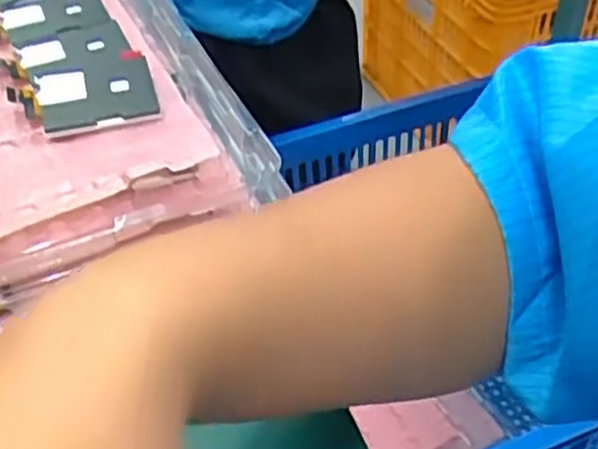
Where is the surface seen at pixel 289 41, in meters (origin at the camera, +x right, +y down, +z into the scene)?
(-0.011, -0.215, 0.915)

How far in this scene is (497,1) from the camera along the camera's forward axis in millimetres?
1161

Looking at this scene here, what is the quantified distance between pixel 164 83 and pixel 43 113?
0.051 meters

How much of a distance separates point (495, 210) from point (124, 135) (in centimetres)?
14.8

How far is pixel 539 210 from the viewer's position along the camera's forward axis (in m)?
0.260

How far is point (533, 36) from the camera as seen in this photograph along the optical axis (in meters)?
1.300

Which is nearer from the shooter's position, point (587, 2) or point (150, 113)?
point (150, 113)

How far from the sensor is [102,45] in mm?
345

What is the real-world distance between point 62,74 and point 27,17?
0.200ft

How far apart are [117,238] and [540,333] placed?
155 millimetres

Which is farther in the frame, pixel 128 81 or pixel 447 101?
pixel 447 101

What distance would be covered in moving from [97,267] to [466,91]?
35.28 inches

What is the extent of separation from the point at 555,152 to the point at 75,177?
17.1 centimetres

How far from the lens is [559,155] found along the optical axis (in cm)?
24.0

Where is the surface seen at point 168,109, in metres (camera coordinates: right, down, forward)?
(-0.053, -0.047, 0.318)

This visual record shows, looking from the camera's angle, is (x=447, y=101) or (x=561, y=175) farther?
(x=447, y=101)

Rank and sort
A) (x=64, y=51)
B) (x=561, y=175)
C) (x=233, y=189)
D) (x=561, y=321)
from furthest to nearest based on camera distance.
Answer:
(x=64, y=51) > (x=233, y=189) > (x=561, y=321) > (x=561, y=175)

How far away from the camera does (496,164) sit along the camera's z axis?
0.260 metres

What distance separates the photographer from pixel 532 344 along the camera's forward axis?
0.871 feet

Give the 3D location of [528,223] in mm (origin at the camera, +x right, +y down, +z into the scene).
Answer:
(77, 0, 258)

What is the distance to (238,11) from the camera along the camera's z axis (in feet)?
2.832

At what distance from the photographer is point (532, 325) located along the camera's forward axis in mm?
263

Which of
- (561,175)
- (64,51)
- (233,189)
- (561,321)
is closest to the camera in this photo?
(561,175)
